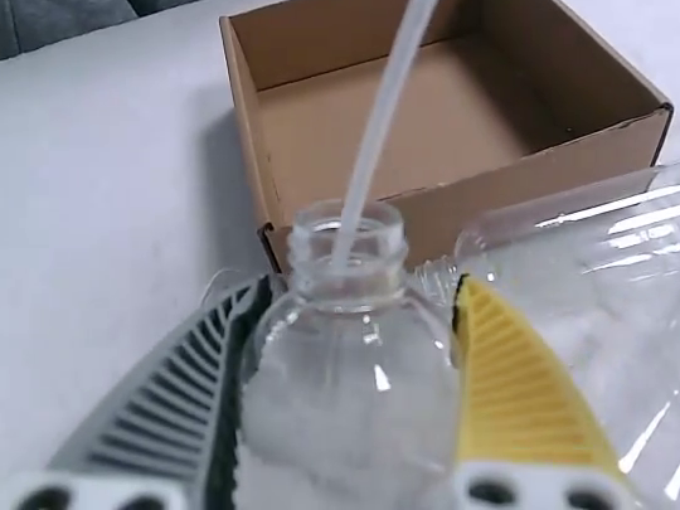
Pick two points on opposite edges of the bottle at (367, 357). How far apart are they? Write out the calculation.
Actual span ≈ 4.0 cm
Opposite edges: (245, 353), (458, 361)
Span in pixels = √((458 - 245)² + (361 - 353)²) = 213 px
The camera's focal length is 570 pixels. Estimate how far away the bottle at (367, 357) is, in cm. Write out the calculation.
Distance from the camera = focal length · actual span / span in pixels = 570 · 4.0 / 213 = 10.7 cm
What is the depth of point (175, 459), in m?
0.080
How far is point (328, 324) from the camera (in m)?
0.106
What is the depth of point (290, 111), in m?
0.342
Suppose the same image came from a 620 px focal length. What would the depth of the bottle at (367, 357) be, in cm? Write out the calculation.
Distance from the camera = focal length · actual span / span in pixels = 620 · 4.0 / 213 = 11.6 cm
